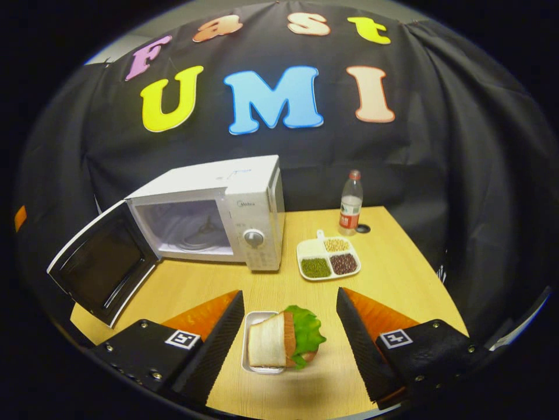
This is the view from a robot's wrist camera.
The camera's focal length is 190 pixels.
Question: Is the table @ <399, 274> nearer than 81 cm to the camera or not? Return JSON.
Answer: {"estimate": true}

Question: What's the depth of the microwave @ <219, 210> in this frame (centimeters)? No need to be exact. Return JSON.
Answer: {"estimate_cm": 39}

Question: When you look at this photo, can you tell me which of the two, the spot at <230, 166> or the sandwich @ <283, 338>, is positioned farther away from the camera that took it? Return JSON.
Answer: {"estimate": "spot at <230, 166>"}

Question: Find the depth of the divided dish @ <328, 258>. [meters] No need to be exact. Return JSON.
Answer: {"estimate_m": 0.47}

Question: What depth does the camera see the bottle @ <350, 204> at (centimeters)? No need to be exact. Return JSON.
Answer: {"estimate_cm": 51}

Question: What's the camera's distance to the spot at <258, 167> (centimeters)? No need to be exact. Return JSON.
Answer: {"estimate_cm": 48}

